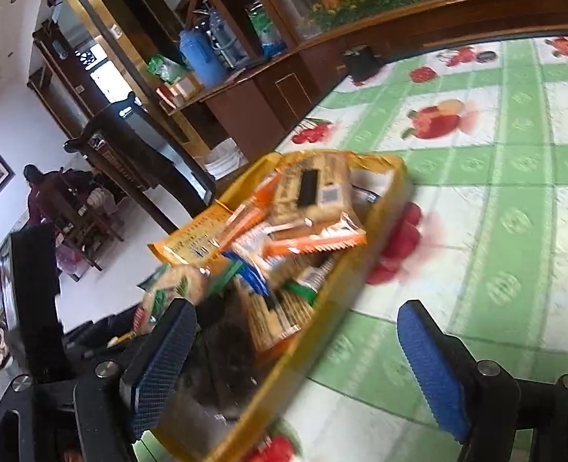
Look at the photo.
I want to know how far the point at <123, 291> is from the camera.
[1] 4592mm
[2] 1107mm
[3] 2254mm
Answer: [3]
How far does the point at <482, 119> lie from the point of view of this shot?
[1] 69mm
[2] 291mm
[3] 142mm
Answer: [2]
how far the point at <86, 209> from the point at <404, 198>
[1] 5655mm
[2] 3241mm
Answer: [2]
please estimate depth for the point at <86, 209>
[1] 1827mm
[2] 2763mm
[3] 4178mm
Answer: [2]
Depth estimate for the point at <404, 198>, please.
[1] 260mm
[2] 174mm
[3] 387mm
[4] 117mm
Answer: [1]
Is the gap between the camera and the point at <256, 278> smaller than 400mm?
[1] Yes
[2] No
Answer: [1]
